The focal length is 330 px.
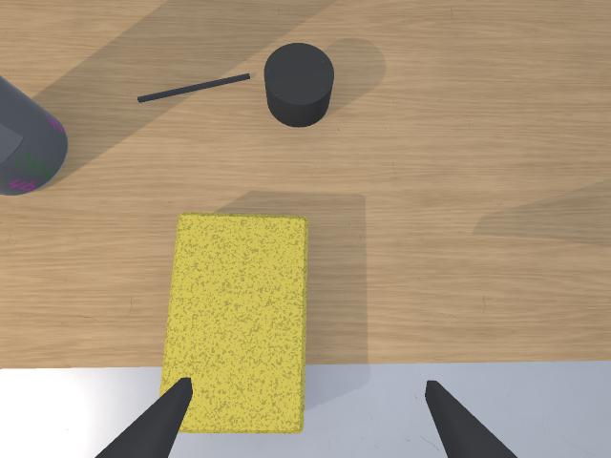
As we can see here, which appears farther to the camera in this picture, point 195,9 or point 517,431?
point 195,9

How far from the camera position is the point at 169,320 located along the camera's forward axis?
15.1cm

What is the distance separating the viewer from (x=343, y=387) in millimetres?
172

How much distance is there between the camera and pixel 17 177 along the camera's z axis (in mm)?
166

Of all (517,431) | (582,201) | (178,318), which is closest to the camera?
(178,318)

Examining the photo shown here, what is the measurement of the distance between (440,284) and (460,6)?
18.8cm

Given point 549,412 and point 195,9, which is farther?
point 195,9

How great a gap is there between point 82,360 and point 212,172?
0.119 m

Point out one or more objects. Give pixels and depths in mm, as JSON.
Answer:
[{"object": "sponge", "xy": [239, 322], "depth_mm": 152}, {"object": "cap", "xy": [298, 84], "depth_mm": 179}]

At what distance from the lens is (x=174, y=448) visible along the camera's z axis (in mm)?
163

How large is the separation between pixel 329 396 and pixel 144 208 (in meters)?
0.143

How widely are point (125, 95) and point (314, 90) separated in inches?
4.55

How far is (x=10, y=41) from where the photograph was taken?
203 mm

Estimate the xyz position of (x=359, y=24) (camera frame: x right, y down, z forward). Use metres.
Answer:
(0.035, -0.135, 0.217)

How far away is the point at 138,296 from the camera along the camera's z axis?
176 millimetres

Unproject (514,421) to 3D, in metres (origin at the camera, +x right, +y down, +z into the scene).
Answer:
(0.109, 0.100, 0.172)

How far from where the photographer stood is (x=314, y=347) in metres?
0.174

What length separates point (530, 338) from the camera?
180mm
